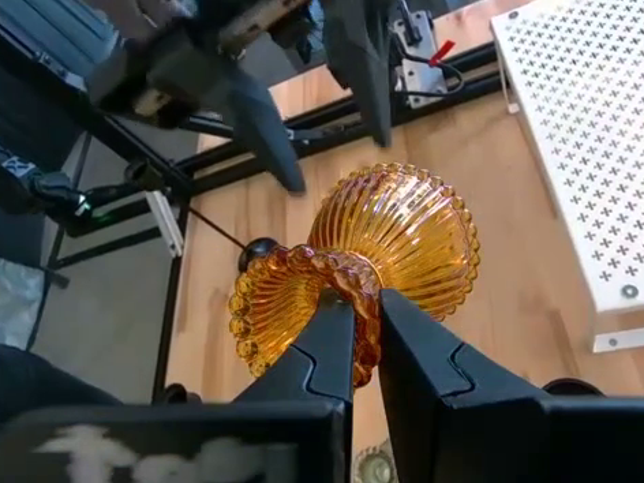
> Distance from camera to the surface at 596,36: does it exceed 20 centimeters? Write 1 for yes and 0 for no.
1
